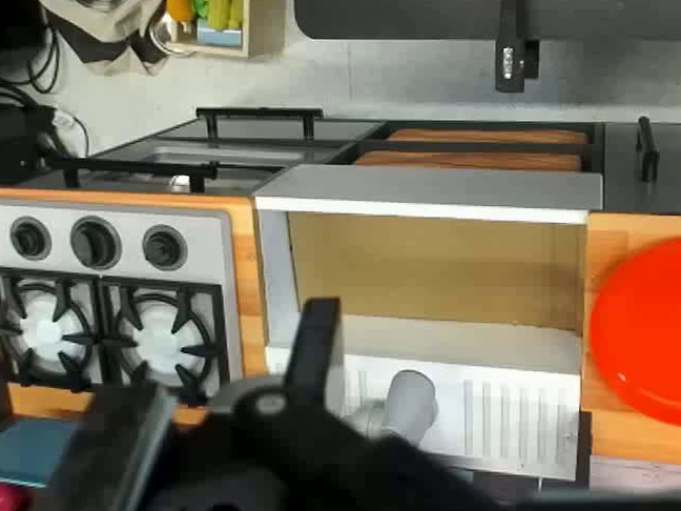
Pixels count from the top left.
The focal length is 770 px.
The depth of pixel [449, 22] is 21.9 inches.
In camera coordinates, pixel [458, 99] has a depth of 51.2 inches.
Pixel [449, 22] lies at a distance from pixel [13, 217] of about 22.7 inches.
The distance between the lens and pixel [13, 217] is 35.6 inches.
The straight-line distance between pixel [643, 474] and pixel [658, 176] is 12.5 inches.
